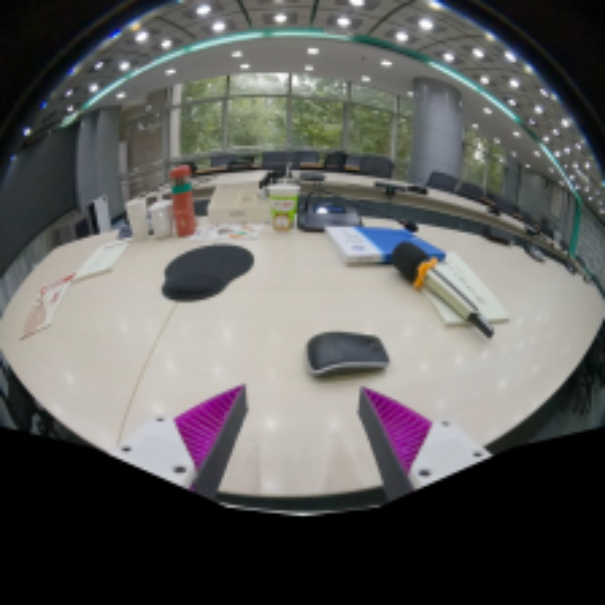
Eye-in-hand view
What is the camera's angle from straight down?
53°.
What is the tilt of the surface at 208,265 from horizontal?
1°.
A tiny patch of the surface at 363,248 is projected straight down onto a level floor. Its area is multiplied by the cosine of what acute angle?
0°.
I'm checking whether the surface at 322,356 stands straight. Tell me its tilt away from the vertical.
74°.
